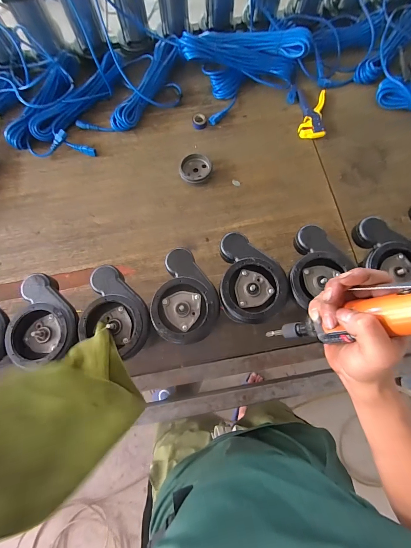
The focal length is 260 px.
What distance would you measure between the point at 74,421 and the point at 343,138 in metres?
0.92

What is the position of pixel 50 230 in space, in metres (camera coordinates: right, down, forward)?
(-0.418, -0.116, 0.711)

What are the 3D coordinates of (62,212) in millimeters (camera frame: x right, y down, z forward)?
(-392, -167, 723)

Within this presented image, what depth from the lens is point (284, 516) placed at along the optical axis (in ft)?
0.95

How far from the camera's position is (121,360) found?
0.44m

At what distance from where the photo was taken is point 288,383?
586 mm

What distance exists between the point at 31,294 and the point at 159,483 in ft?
1.41

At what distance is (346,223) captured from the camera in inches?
27.41

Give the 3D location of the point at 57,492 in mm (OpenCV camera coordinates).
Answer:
(-168, 248, 299)

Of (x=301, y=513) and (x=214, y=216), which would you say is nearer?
(x=301, y=513)

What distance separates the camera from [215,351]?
1.993 feet

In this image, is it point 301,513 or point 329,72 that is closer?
point 301,513

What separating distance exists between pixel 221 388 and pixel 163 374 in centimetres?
84.9

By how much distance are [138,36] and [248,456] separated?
1177 mm

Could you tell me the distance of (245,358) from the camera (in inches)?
23.88

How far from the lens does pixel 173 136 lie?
0.79m

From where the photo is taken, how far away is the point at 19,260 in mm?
702

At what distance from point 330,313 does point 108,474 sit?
5.144ft

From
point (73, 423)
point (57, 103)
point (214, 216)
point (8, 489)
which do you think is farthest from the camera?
point (57, 103)

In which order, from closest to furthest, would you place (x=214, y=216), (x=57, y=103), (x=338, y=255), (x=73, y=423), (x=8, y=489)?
(x=8, y=489), (x=73, y=423), (x=338, y=255), (x=214, y=216), (x=57, y=103)

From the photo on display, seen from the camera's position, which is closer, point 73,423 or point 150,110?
point 73,423

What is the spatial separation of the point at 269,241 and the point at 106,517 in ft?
4.56

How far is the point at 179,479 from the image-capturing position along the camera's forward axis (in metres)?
0.46
